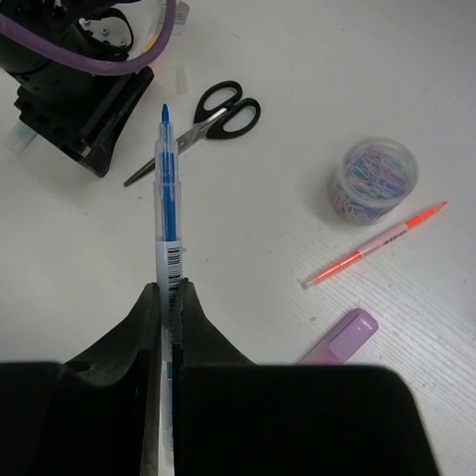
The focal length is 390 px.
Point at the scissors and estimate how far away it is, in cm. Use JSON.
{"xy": [209, 121], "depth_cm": 39.8}
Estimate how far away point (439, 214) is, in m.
0.343
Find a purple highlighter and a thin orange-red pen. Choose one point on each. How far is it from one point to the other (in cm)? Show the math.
Purple highlighter: at (355, 329), depth: about 31.1 cm
Thin orange-red pen: at (401, 228), depth: about 34.1 cm
Offset in the image plane: about 9.8 cm
Depth offset = 34.1 - 31.1 = 3.0 cm
Total distance = sqrt(offset in the image plane^2 + depth offset^2) = sqrt(9.8^2 + 3.0^2) = 10.2 cm
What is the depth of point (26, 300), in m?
0.373
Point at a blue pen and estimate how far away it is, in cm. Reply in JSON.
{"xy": [168, 180], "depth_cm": 13.3}
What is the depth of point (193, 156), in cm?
39.4
